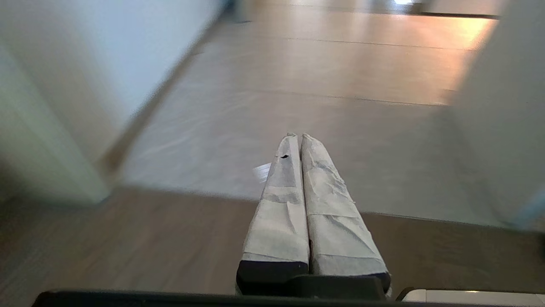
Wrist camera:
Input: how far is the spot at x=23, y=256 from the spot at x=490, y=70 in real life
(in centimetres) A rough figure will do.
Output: 158 centimetres.
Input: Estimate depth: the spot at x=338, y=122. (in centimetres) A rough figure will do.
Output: 117 centimetres.
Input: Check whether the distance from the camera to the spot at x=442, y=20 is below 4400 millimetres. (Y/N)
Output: Y.
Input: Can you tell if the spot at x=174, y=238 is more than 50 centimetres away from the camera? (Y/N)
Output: Y.
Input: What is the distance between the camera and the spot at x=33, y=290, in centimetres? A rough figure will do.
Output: 71 centimetres.
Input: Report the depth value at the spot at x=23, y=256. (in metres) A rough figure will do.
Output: 0.77 metres.
